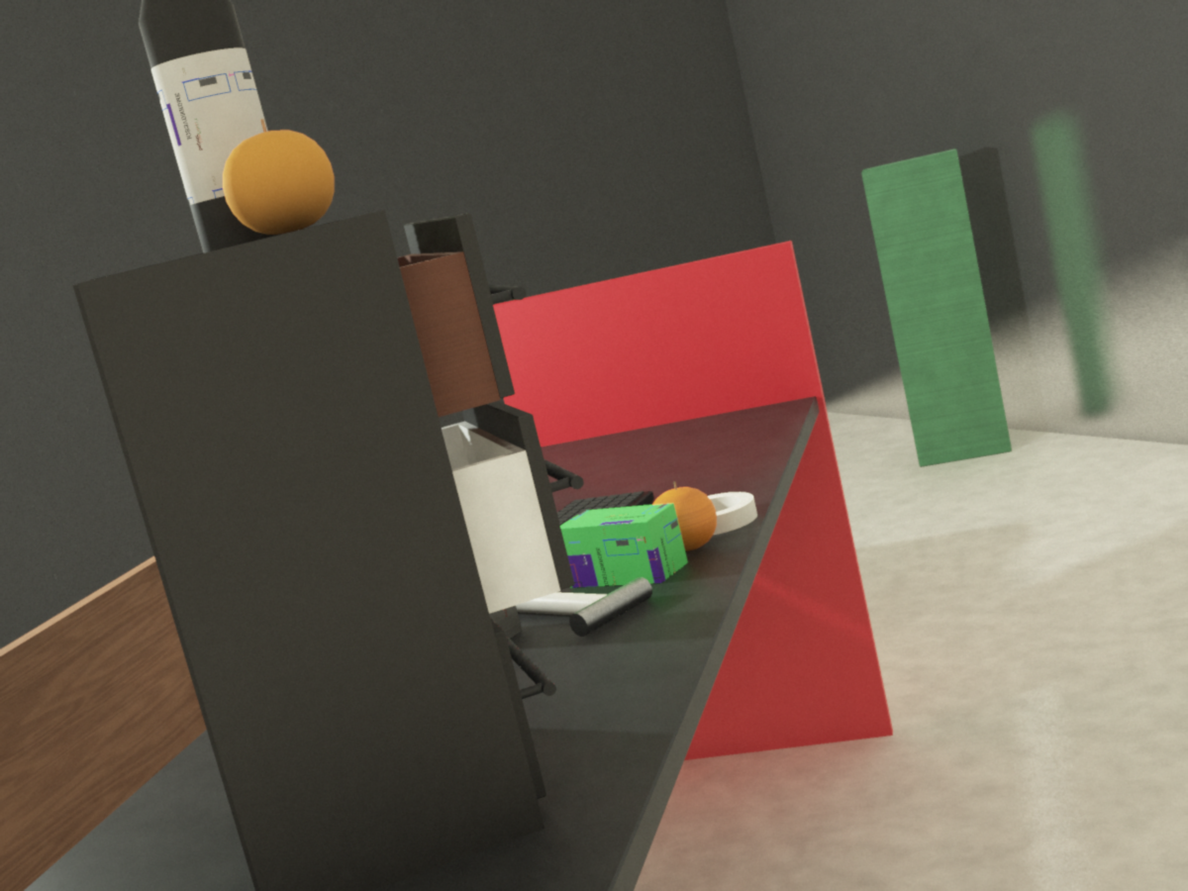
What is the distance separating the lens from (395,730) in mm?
1102

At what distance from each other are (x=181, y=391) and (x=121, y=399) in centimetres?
4.1

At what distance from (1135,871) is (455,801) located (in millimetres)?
1340

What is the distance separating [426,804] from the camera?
3.661ft

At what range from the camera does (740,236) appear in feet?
18.299

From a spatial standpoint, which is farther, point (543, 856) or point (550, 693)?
point (550, 693)

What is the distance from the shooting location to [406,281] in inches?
42.88

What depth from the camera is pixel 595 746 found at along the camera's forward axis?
1281mm

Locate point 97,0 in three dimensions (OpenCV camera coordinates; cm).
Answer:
(-152.5, -136.7, 453.9)

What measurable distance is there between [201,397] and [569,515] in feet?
3.524

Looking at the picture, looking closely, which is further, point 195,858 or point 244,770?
point 195,858

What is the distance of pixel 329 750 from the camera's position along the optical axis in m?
1.089

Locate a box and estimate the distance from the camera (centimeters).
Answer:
[624, 544], 172.0 centimeters

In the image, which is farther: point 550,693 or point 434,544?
point 550,693

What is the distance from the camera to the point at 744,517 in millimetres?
1870

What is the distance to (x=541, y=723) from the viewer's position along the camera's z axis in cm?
136.6

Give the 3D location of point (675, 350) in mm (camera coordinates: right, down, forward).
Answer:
(145, -168, 2632)

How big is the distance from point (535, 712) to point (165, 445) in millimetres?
507
